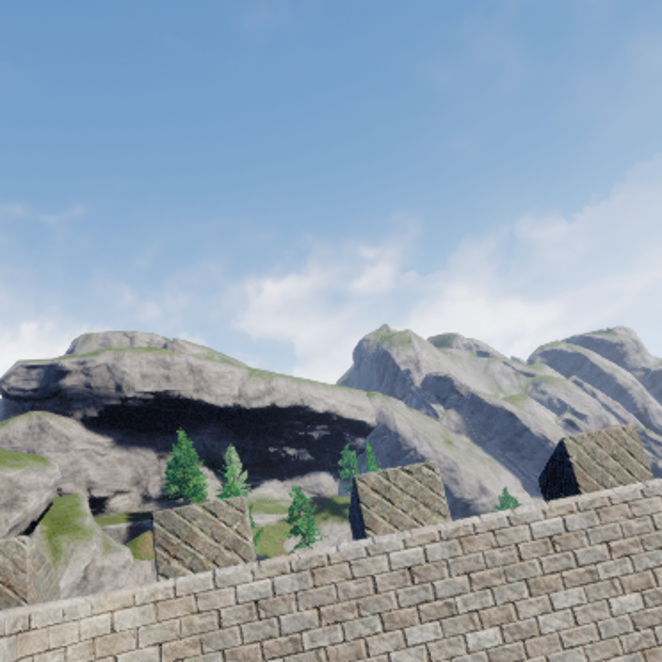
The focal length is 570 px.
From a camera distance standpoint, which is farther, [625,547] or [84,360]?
[84,360]

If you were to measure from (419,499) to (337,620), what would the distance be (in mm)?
4915

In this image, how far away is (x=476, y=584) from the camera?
13.2 feet

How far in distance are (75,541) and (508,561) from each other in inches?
2199

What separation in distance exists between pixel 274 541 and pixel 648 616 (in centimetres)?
7847

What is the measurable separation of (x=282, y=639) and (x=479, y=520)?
168 cm

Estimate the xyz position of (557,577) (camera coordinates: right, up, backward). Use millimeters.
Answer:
(1696, -1864, -4103)

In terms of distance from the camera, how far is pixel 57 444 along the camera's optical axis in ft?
244

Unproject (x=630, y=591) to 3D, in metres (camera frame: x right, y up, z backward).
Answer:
(2.26, -1.99, -4.12)

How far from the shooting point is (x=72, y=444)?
7546 cm

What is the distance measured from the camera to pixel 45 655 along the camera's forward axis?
3.00 m

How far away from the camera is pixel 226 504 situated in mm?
8196

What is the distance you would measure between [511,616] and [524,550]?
1.57 feet

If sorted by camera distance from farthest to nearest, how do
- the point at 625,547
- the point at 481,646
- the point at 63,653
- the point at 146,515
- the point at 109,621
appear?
1. the point at 146,515
2. the point at 625,547
3. the point at 481,646
4. the point at 109,621
5. the point at 63,653

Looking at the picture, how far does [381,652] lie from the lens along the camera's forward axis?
3779 millimetres

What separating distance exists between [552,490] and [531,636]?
6.10 m

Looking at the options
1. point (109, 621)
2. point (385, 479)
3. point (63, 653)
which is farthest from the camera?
point (385, 479)

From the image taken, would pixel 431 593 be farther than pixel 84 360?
No

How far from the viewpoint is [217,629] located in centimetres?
373

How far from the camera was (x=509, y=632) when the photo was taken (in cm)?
391

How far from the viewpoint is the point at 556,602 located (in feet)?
13.2

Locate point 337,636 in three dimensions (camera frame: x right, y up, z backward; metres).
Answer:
(0.04, -2.13, -3.79)

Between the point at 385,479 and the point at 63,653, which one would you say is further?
the point at 385,479
